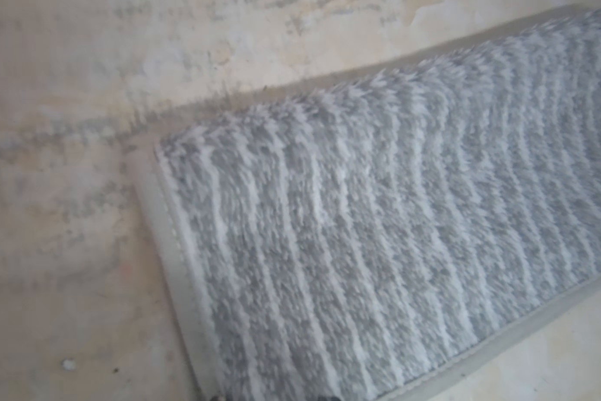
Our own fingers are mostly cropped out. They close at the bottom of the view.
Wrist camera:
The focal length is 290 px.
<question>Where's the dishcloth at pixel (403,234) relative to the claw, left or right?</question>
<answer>right</answer>
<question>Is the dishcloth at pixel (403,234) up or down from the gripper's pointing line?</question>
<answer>up</answer>
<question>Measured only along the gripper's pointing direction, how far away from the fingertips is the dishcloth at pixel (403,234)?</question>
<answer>1.6 inches</answer>
